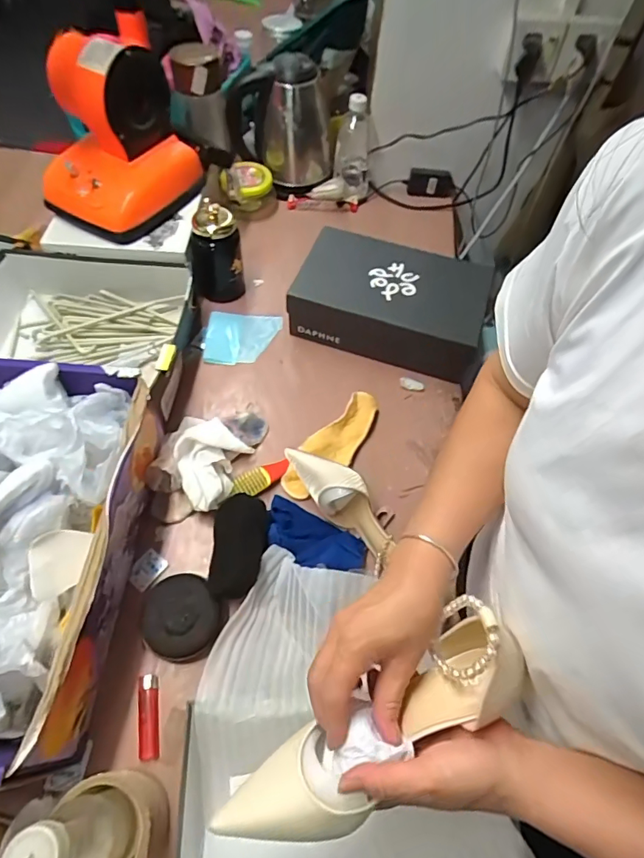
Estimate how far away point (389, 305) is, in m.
0.73
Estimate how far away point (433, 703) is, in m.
0.30
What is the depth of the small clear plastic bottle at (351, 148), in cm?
92.6
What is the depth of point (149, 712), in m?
0.51
